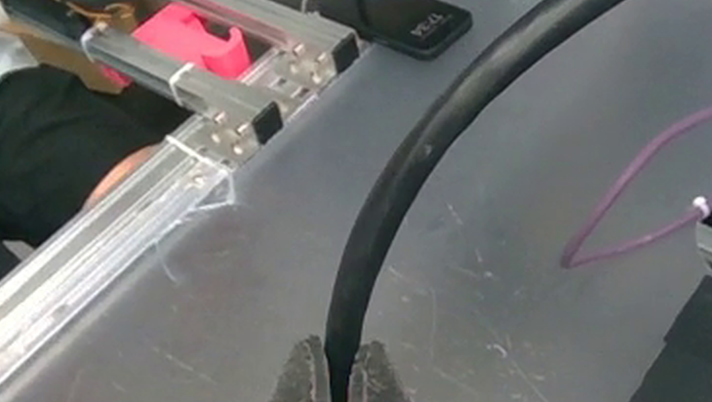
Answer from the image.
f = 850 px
Q: Give me the range from the camera to the spot at (461, 272). Give it in mm.
A: Approximately 629 mm.
Q: What's the range from the camera to the spot at (670, 241) in mm?
A: The spot at (670, 241) sits about 611 mm away.
Q: how far is the spot at (670, 241) from the spot at (709, 399) in real life
Give it in mm.
A: Somewhere around 129 mm.
Q: If you measured straight from the spot at (482, 0) to the spot at (461, 272) with a ruler, what would you get in mm?
A: Roughly 329 mm in a straight line.
Q: Estimate, in the real 3D scene, the distance from the spot at (705, 270) to the spot at (404, 367). Give it in mm.
A: I get 221 mm.
